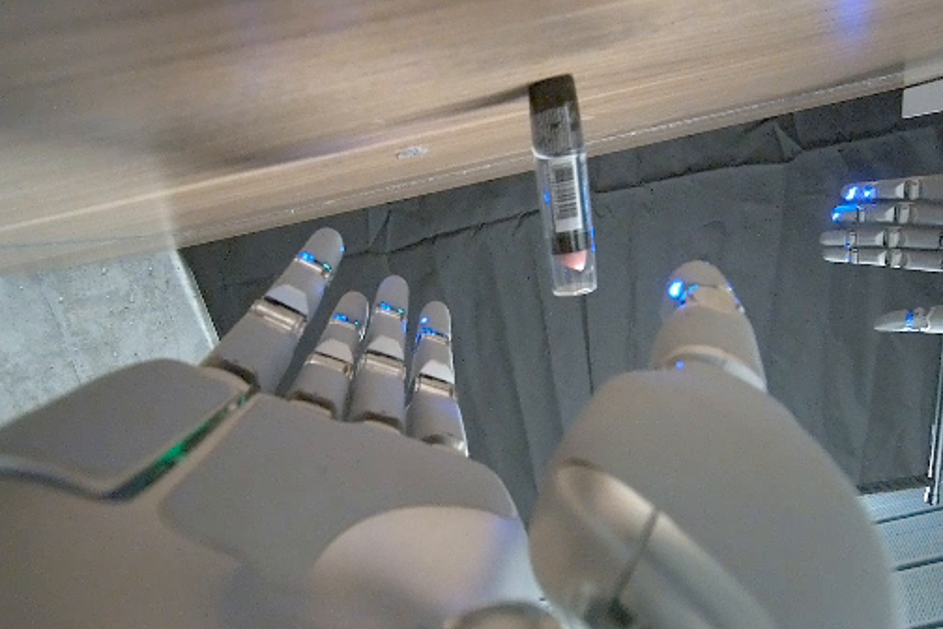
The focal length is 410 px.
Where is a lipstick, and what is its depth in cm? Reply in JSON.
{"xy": [562, 182], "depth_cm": 15.2}
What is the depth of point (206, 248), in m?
0.818
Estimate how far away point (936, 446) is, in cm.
93.9
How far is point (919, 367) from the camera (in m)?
0.917
